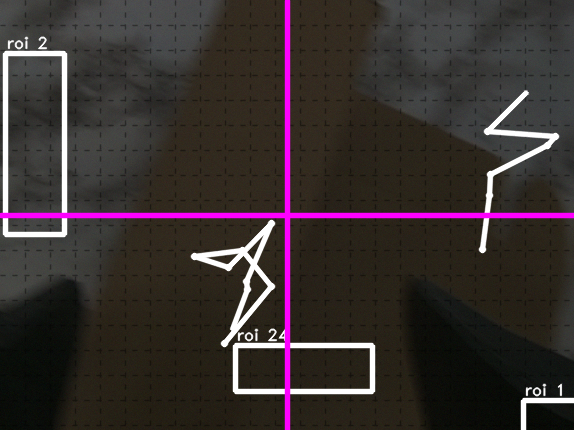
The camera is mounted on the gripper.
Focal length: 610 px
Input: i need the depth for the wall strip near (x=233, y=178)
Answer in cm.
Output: I'd estimate 21.8 cm.
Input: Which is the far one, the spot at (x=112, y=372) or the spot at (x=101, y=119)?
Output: It's the spot at (x=101, y=119).
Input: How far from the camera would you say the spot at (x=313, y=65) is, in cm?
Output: 23.4 cm, roughly.
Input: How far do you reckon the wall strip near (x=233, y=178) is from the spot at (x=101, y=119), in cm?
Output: Approximately 20.8 cm.
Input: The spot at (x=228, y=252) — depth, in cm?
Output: That's 21.2 cm.
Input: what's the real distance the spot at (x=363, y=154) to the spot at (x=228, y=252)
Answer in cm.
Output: Roughly 24.0 cm.
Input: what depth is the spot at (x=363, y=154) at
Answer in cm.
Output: The spot at (x=363, y=154) sits about 43.4 cm away.
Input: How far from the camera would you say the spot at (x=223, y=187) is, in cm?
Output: 21.6 cm, roughly.
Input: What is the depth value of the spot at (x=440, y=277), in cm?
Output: Its depth is about 43.0 cm.
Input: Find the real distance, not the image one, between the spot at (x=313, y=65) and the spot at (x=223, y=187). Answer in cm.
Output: My estimate is 6.0 cm.
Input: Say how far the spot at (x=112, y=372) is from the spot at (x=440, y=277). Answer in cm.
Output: Around 29.0 cm, point to point.
